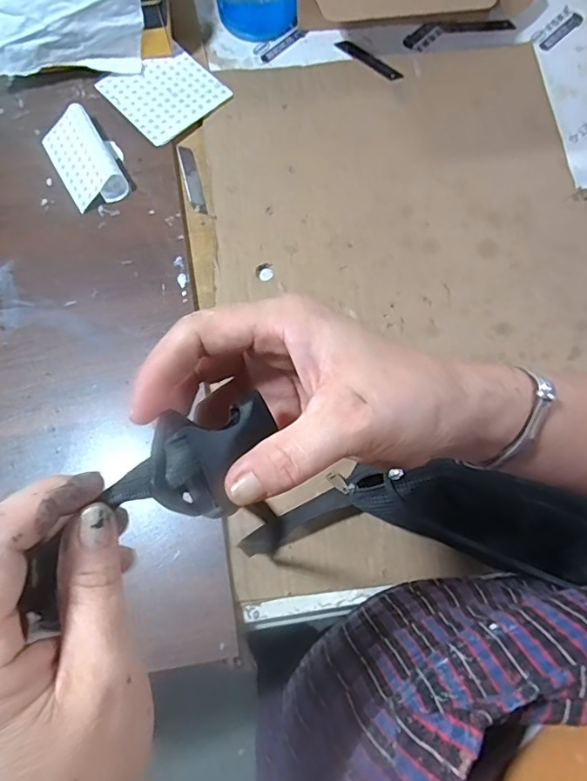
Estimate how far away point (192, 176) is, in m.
0.615
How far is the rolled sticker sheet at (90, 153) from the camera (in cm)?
58.7
